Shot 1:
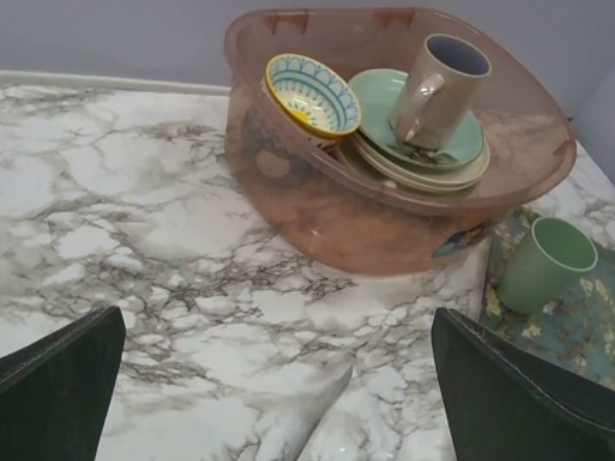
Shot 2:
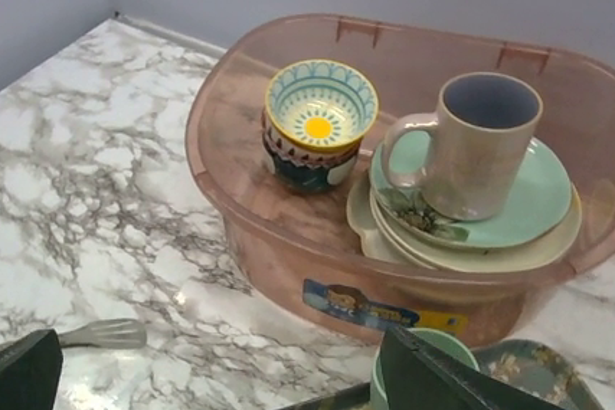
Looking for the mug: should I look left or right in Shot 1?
right
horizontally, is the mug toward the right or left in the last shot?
right
